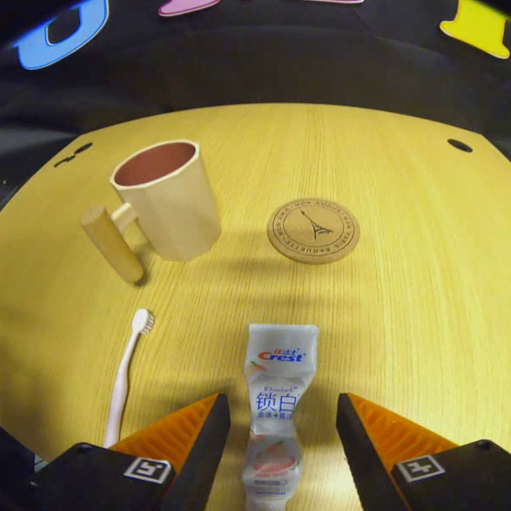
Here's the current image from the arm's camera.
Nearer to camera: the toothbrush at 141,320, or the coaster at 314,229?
the toothbrush
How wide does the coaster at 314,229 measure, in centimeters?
9 cm
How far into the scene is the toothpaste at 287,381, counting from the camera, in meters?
0.15 m
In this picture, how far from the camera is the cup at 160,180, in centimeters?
16 cm
